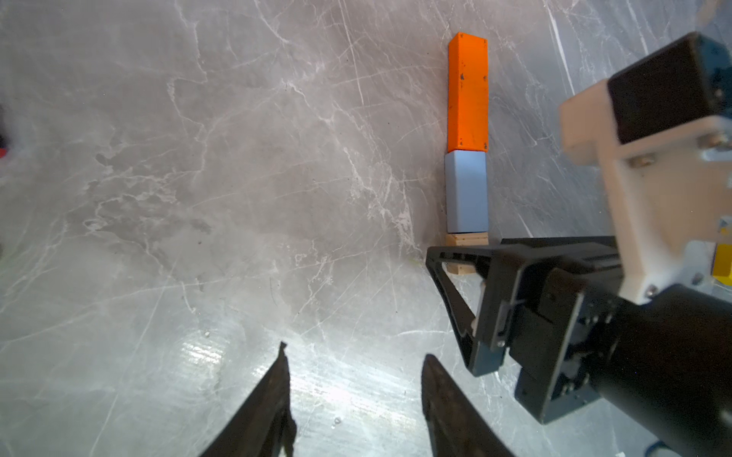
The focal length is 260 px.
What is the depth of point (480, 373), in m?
0.14
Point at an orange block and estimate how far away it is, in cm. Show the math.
Pixel: (469, 48)
Edge pixels: (467, 149), (468, 34)
Apparent size = sqrt((468 - 467)^2 + (149 - 34)^2) = 115 px
Physical size: about 8.8 cm
Distance = focal length * physical size / apparent size = 260 * 8.8 / 115 = 19.9 cm
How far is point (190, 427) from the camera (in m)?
0.16
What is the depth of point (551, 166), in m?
0.24
